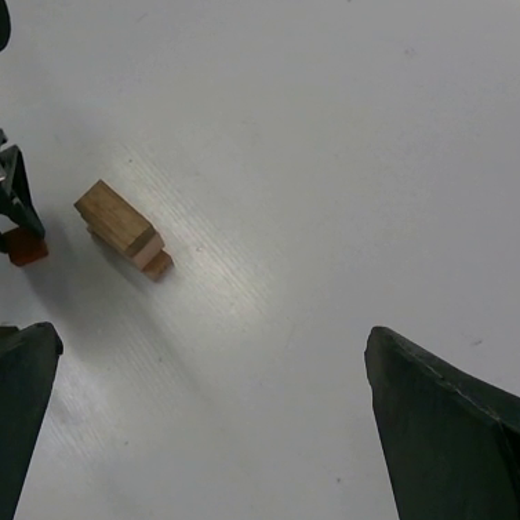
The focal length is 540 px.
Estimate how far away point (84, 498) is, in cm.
40.7
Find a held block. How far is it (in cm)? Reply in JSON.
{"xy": [26, 248], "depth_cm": 45.7}
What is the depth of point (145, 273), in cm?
44.8
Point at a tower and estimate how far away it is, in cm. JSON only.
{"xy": [122, 229], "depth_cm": 40.7}
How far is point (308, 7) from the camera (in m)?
0.53
